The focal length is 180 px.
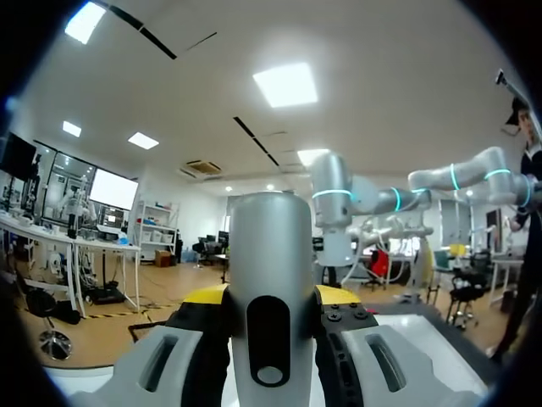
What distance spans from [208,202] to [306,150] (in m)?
3.82

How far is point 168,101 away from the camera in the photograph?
181.1 centimetres

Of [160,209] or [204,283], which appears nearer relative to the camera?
[204,283]

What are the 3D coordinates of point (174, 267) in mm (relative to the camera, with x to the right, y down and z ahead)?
(-2508, 1423, 3775)

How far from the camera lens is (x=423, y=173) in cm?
52.8

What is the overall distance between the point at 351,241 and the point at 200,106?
2.51 metres

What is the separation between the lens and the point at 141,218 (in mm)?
3369

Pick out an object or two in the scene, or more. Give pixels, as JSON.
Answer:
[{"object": "probe", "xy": [271, 298]}]

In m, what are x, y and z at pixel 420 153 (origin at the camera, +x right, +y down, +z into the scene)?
(2.643, -1.038, 2.345)

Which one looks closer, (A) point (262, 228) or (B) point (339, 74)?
(A) point (262, 228)

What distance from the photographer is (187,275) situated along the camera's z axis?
132.39 inches

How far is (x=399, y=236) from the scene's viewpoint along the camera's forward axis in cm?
131.9

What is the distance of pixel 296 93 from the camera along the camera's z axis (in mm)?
1710

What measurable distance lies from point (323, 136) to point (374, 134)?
823mm

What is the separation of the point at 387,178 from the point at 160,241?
229.26 inches

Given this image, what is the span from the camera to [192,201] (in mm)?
5086

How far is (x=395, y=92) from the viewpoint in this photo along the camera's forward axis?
4.543ft

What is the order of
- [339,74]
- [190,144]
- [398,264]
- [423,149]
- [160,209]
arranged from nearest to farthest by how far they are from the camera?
[339,74] < [423,149] < [190,144] < [398,264] < [160,209]
